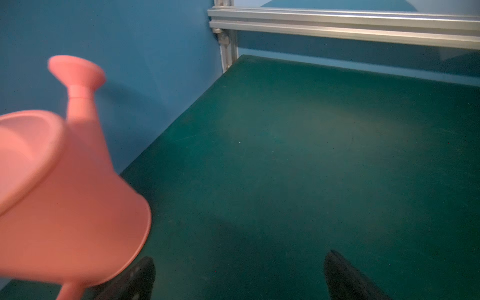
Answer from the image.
shift to point the fingers at the pink watering can (cm): left by 10.4, then up by 0.8
depth to the pink watering can (cm): 10.9
